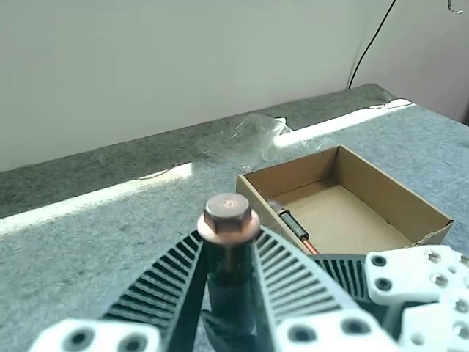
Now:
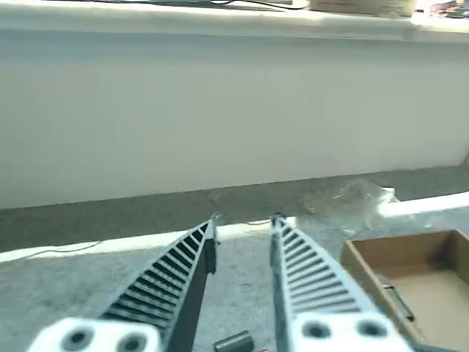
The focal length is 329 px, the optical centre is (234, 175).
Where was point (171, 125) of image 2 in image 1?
[19, 79]
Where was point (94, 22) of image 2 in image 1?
out of view
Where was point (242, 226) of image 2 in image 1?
[133, 183]
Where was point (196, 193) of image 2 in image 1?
[75, 158]
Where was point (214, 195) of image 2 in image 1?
[97, 156]
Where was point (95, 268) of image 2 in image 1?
out of view
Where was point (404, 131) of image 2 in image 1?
[289, 60]
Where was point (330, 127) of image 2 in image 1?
[214, 63]
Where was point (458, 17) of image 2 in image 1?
out of view
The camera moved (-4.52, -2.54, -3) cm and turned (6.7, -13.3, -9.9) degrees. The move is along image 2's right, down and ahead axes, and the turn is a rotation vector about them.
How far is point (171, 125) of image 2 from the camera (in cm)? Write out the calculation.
Same point in image 1: (19, 79)
Lens distortion: small
With the camera's turn undone = (19, 79) rotated by (-6.7, 13.3, 9.9) degrees = (133, 103)
Shift in x = 133 − 171 = -38 px
Pixels from centre = 133 − 234 = -101 px
Depth = (focal length × move right − pixels from centre × move ahead) / shift = (329 × (-4.52) − (-101) × (-3)) / (-38) = (-1487.08 − 303) / (-38) = -1790.08 / (-38) = 47.1 cm
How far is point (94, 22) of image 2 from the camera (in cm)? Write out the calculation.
Same point in image 1: out of view, so can't triangulate
Depth by eye ≈ 36.8 cm
